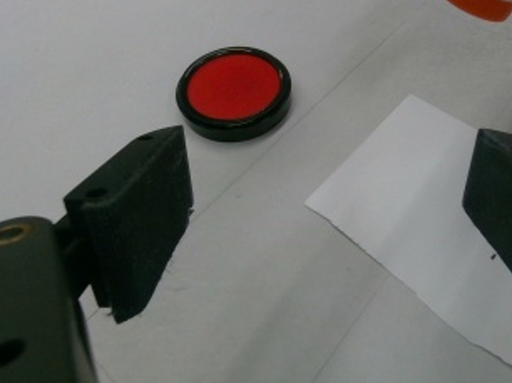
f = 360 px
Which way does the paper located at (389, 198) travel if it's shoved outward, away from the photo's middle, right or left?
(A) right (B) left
A
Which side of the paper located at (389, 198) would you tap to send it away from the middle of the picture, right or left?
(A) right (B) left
B
